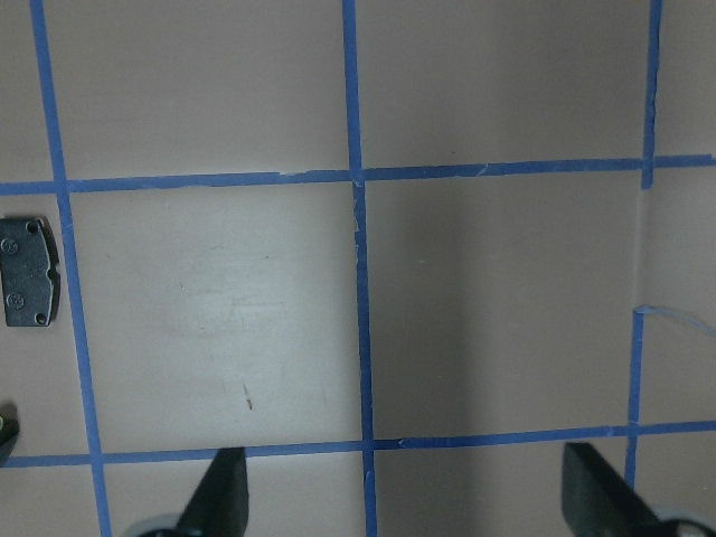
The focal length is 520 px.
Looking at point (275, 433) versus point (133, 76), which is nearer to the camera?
point (133, 76)

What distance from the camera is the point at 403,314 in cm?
44.7

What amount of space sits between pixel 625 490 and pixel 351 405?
355 mm

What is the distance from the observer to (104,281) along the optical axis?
43.4cm

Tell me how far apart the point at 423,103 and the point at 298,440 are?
1.013 ft

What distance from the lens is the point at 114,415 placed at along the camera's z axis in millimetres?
454

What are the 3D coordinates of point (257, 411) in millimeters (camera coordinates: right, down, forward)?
(-91, 124, 458)

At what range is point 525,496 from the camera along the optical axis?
48.0cm

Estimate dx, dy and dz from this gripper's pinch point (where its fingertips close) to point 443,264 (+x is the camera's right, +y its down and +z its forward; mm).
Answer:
(58, -63, 280)

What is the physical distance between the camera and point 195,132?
1.364 feet

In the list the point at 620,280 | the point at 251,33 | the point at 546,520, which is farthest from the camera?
the point at 546,520

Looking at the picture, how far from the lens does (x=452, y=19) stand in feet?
1.337

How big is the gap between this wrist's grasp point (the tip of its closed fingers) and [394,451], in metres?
0.326

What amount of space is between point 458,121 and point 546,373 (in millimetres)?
232

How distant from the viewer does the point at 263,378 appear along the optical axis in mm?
453

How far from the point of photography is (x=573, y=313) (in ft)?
1.482

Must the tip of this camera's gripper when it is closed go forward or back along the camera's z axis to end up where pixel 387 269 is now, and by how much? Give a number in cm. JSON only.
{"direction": "forward", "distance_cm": 27.9}

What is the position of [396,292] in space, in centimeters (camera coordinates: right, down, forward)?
(3.0, 1.9, 44.3)

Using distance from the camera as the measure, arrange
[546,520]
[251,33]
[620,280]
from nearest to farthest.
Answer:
[251,33]
[620,280]
[546,520]

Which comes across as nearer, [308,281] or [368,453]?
[308,281]

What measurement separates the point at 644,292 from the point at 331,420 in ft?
0.970

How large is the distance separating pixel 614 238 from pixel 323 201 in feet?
0.816

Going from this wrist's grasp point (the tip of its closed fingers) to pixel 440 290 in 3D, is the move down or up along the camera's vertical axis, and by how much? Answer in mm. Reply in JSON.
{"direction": "up", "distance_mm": 41}

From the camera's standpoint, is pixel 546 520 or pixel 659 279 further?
pixel 546 520

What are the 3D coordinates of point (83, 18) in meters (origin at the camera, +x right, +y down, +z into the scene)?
(-0.214, -0.195, 0.399)

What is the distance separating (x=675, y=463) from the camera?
480mm
